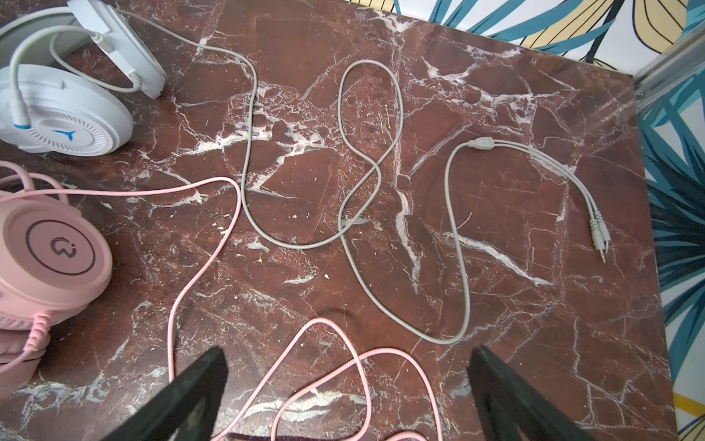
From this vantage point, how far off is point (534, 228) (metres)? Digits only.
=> 0.300
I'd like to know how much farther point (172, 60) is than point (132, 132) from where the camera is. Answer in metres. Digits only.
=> 0.063
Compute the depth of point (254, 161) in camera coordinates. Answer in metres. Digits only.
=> 0.312
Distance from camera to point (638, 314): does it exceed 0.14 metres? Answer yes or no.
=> Yes
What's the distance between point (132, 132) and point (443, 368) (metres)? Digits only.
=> 0.425
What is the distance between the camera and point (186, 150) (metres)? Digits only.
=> 0.312
